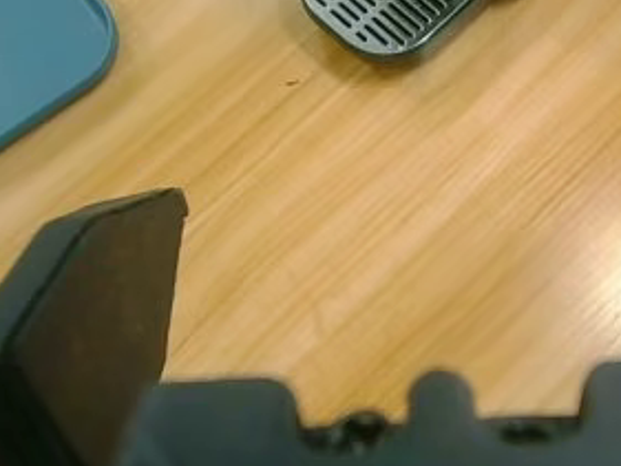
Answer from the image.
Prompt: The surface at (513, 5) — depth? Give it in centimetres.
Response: The depth is 35.8 centimetres.

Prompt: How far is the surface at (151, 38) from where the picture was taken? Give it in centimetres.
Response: Roughly 39.2 centimetres from the viewpoint.

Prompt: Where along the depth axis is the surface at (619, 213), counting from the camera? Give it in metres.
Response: Depth: 0.314 metres.

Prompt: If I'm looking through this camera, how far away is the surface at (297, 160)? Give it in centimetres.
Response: Maybe 35.6 centimetres.

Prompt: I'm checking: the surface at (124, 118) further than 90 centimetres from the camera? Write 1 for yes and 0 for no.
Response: 0

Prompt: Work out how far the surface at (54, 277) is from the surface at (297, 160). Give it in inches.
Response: I'd say 10.7 inches.

